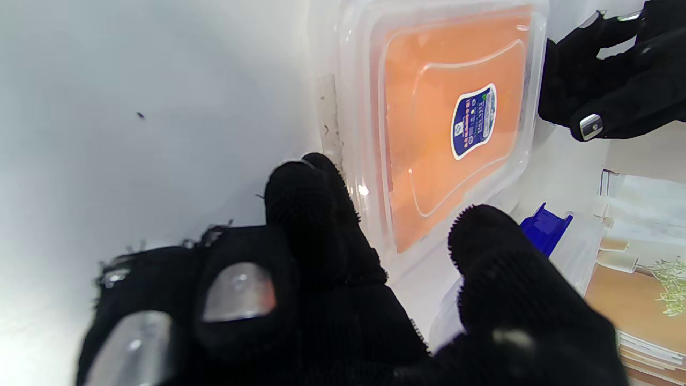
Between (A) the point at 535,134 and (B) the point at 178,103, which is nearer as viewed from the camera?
(B) the point at 178,103

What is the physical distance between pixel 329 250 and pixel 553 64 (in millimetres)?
277

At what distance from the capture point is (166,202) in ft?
0.293

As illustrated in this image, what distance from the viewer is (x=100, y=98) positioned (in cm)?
7.4

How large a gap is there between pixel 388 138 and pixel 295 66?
61 millimetres

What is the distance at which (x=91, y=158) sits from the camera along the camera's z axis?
0.076m

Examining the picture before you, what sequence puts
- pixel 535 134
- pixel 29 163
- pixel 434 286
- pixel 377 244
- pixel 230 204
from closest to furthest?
pixel 29 163 → pixel 230 204 → pixel 377 244 → pixel 434 286 → pixel 535 134

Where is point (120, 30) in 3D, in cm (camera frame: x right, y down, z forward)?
(-5.4, -4.2, 7.3)

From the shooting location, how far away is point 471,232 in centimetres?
8.2

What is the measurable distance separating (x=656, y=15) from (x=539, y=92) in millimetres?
80

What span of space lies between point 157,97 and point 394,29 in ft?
0.345

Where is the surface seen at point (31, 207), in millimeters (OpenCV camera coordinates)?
(-73, 2, 70)

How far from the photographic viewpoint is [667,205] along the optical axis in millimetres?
762

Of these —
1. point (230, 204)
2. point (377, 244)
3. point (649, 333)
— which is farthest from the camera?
point (649, 333)

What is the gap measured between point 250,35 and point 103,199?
0.066 metres

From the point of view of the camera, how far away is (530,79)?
0.794 feet

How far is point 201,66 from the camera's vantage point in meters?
0.087

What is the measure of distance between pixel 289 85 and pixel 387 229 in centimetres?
9.4

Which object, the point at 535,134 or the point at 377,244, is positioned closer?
the point at 377,244

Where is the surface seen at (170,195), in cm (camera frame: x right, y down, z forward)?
(-5.0, -0.1, 9.0)

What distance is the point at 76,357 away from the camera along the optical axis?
0.083 m

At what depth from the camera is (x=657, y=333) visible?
0.601 meters

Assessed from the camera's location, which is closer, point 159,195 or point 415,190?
point 159,195
